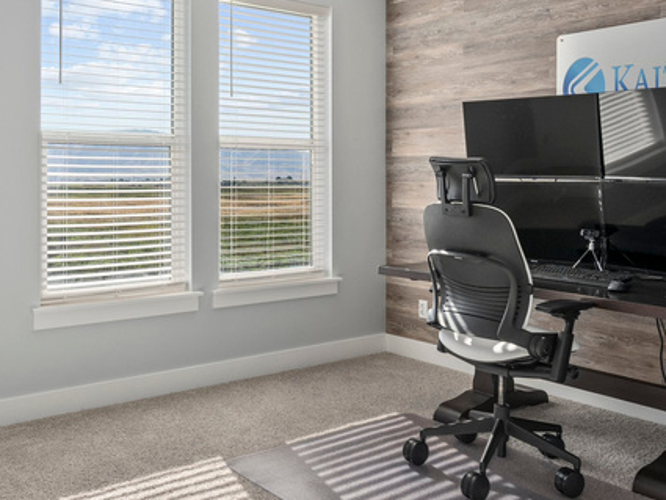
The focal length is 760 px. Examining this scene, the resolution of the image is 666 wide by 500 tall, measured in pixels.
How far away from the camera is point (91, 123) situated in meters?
3.86

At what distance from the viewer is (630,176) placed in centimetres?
373

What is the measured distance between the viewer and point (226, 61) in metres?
4.44

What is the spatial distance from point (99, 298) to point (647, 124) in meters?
2.84

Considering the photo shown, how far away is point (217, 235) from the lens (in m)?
4.44

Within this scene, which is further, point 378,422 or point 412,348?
point 412,348

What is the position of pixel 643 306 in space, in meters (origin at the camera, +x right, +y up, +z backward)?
(1.15, -0.20, -3.00)

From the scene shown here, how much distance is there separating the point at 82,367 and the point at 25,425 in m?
0.40

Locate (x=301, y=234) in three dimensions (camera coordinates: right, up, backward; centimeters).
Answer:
(-22, 11, -495)

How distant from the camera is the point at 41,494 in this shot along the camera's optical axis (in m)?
2.93

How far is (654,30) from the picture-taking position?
12.6 ft

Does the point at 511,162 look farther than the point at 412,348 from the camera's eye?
No

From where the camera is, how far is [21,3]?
353 centimetres

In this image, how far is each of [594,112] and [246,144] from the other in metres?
1.97

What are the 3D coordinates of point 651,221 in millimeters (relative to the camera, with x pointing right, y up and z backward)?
(1473, 147, -3691)

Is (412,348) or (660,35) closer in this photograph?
(660,35)

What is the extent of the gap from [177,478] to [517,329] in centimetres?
149

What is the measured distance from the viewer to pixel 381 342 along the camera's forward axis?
5382 mm

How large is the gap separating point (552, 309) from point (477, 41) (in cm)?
208

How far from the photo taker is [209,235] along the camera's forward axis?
440 centimetres

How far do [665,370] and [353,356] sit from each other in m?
1.95
